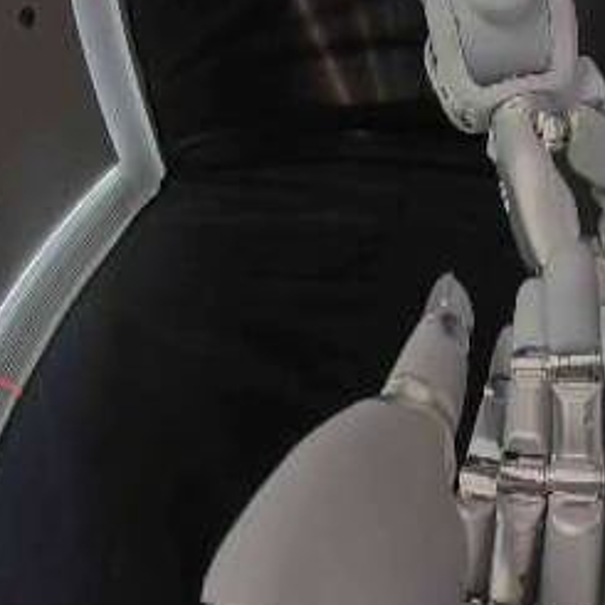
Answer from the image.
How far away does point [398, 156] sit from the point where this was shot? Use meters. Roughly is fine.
1.42 meters
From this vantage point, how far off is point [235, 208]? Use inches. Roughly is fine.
62 inches
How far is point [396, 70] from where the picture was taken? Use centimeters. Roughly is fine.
121 centimeters
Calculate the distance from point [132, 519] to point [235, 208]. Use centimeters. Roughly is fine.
111 centimeters
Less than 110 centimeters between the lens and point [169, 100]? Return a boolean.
False
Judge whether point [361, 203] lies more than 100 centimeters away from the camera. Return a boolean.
True
